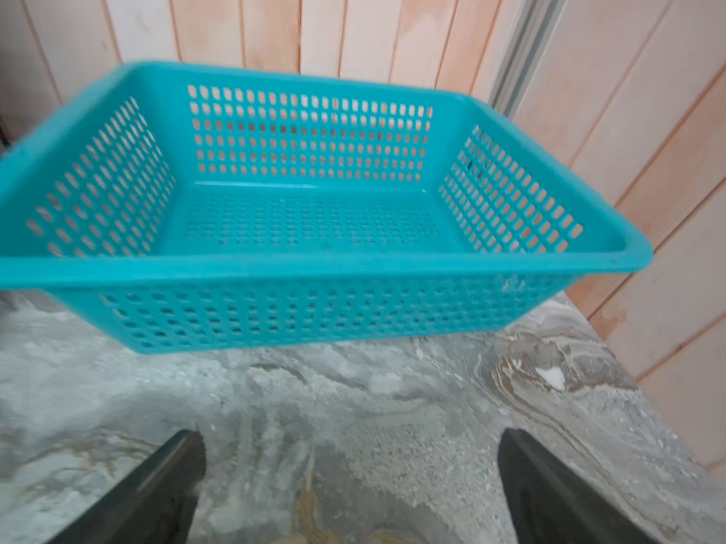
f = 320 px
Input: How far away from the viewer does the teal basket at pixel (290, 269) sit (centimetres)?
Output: 14 cm
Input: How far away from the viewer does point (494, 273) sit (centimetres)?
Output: 17 cm
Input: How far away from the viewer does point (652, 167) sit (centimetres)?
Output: 30 cm
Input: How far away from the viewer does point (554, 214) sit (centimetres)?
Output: 24 cm
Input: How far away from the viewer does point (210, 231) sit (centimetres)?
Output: 30 cm
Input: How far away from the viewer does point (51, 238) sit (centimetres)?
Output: 17 cm
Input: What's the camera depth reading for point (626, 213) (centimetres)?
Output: 32 cm
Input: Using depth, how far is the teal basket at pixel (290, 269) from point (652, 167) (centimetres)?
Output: 35 cm
